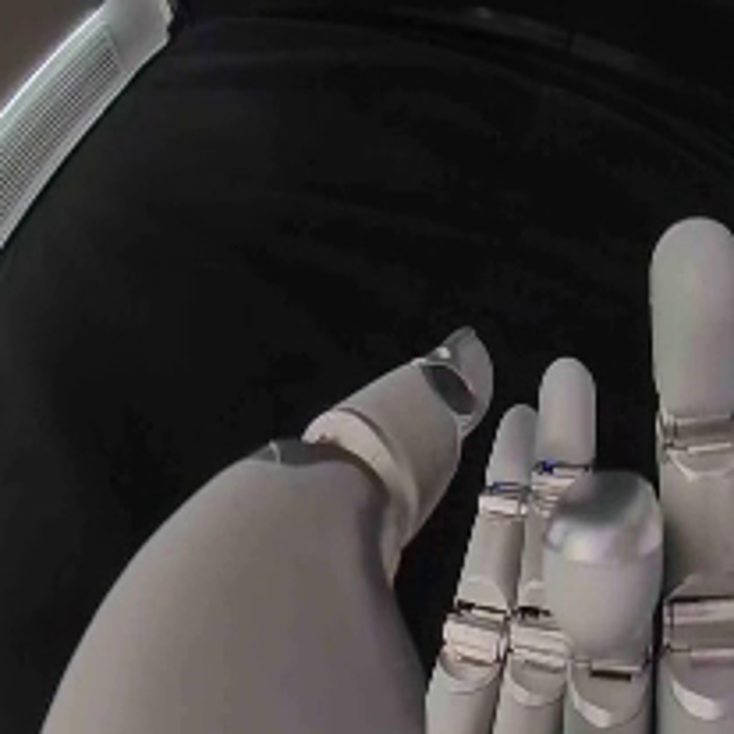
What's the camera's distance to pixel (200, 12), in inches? Roughly 57.2 inches from the viewpoint.
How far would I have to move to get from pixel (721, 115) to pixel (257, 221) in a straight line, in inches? My estimate is 37.0 inches.
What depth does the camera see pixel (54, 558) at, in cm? 64.2 centimetres from the camera.
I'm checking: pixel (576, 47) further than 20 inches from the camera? yes
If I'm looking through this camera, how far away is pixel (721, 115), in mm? 809 millimetres, roughly.
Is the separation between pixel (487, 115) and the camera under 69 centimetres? no
